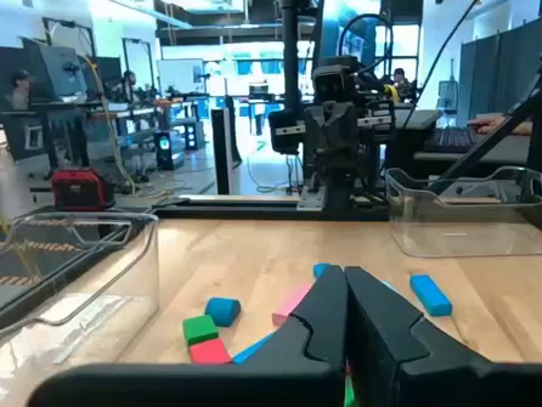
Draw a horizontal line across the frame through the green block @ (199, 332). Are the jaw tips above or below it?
Above.
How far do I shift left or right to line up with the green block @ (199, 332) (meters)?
left by 0.113
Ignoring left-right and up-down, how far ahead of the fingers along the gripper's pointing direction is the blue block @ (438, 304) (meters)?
0.286
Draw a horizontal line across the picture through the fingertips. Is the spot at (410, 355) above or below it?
Below.
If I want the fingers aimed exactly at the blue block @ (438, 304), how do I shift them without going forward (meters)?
right by 0.138, then down by 0.181
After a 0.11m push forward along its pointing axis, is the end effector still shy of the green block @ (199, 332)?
Yes.
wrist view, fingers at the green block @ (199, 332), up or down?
down
